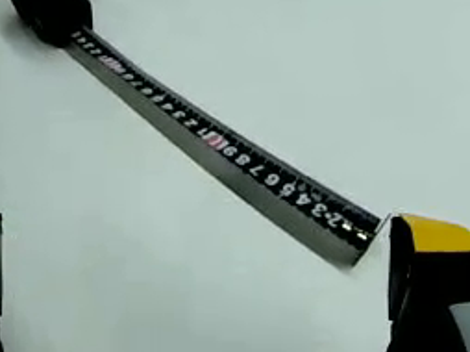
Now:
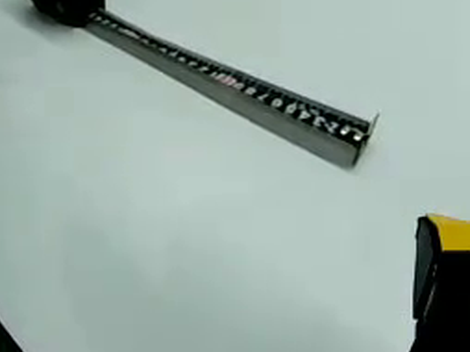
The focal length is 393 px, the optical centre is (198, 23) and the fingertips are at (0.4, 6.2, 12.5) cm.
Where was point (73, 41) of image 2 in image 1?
[52, 57]
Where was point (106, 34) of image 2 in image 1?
[86, 60]
